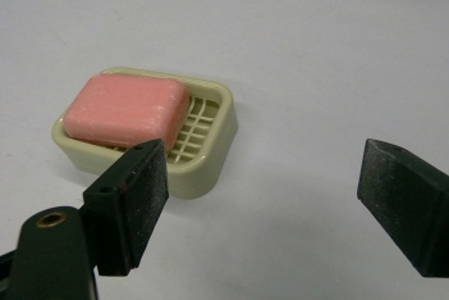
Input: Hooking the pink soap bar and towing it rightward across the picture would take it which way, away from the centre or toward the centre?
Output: Toward the centre
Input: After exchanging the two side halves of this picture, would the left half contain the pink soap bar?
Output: No
